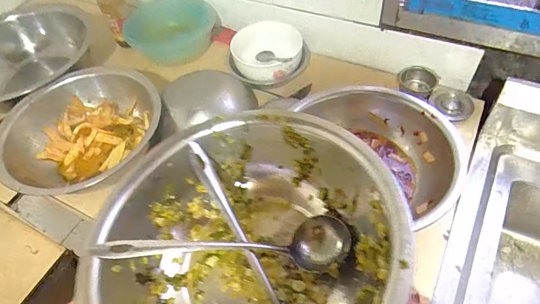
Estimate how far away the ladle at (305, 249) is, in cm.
41.4
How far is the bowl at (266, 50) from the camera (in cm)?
82.6
